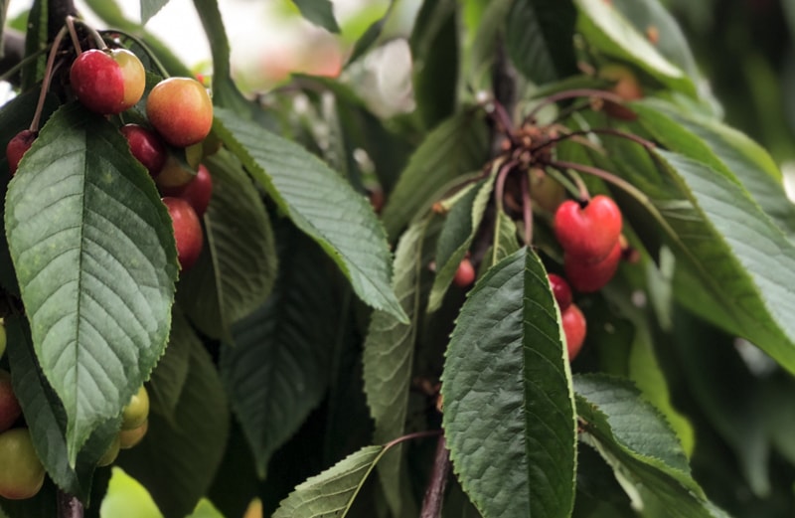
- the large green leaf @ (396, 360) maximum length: 3.9in
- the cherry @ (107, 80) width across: 0.9in
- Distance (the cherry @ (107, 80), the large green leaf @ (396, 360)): 5.6in
